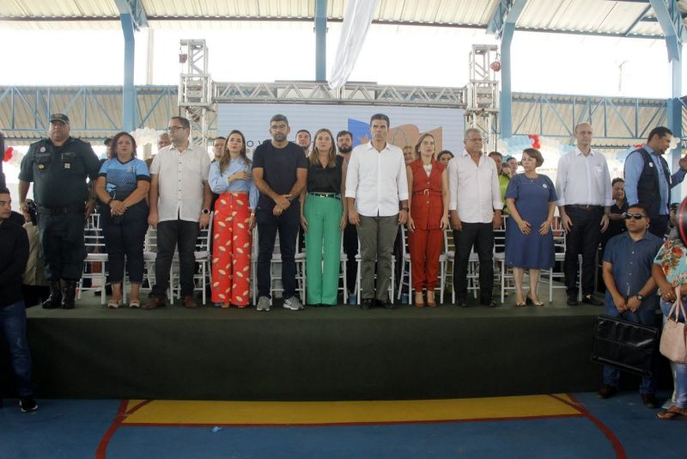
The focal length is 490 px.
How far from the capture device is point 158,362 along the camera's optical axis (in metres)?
2.90

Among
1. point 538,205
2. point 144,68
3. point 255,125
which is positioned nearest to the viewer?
point 538,205

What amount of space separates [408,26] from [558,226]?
7.52 meters

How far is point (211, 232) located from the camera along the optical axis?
3.88m

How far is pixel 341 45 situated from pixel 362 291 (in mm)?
2086

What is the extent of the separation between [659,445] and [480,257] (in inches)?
60.1

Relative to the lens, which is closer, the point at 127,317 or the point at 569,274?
the point at 127,317

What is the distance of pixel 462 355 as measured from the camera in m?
2.98

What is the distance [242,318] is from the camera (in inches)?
115

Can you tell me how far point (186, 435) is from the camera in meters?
2.47

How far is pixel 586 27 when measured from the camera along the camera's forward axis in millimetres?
12969

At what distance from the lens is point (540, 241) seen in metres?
3.54

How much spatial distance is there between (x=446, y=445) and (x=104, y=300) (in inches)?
97.1

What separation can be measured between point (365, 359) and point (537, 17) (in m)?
12.4

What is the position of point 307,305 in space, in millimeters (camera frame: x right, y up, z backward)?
(-256, -534, -3455)

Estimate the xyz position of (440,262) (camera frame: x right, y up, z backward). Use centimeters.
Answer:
(78, -26, -392)

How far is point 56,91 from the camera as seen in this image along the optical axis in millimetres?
13070

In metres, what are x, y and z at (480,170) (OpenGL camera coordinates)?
(0.98, 0.42, -3.53)

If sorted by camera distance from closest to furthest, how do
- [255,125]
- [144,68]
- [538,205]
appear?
[538,205] < [255,125] < [144,68]

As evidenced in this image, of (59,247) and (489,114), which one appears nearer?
(59,247)

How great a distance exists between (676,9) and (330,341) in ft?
43.9

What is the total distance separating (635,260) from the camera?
9.68 feet
